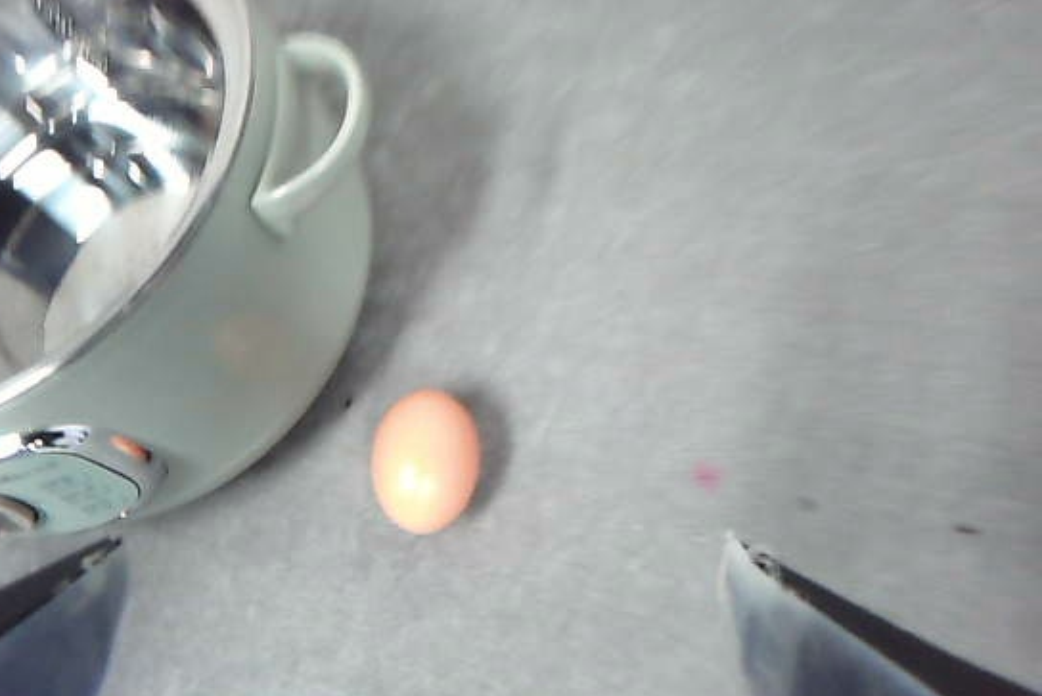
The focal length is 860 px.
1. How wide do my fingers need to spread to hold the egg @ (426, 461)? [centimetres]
4.4 centimetres
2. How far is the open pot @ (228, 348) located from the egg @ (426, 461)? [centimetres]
8.5 centimetres
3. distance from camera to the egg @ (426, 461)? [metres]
0.332 metres
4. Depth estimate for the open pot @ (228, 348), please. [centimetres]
31.2 centimetres
